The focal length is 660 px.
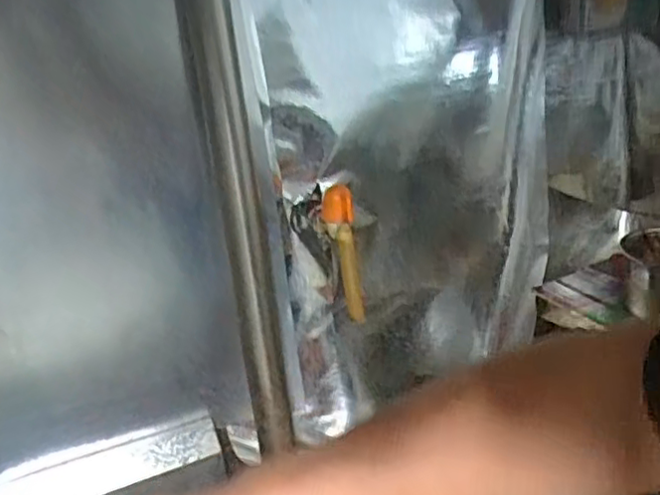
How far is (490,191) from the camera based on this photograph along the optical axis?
44.20 inches

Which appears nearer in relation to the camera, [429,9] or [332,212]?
[332,212]

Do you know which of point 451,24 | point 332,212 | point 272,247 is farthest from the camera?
point 451,24

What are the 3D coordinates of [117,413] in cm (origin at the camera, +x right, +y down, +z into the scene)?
(-28.7, 22.5, 90.7)

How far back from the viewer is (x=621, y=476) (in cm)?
34.2

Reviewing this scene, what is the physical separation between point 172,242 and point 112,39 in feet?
0.921

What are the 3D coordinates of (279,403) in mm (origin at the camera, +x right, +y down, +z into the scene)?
(-66, 206, 883)

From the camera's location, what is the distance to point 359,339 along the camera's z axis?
997mm

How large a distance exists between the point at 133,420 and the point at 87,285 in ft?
0.670

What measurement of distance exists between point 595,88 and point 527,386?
1.881ft

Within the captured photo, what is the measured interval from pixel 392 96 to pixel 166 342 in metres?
0.471

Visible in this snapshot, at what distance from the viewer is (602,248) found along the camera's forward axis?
1.150 metres

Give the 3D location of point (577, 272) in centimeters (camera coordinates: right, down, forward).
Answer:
(41.5, 4.2, 110.4)

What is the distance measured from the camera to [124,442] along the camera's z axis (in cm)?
90.2

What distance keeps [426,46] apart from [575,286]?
453 mm

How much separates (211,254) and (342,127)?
0.261 m

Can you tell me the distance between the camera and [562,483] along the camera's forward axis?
1.112 ft

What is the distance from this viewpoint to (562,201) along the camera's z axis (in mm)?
1109

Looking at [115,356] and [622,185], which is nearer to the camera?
[115,356]

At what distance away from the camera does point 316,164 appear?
0.922 m

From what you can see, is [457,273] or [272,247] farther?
[457,273]

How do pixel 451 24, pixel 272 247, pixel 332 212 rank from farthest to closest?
pixel 451 24 > pixel 272 247 > pixel 332 212

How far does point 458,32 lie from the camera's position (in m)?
1.158
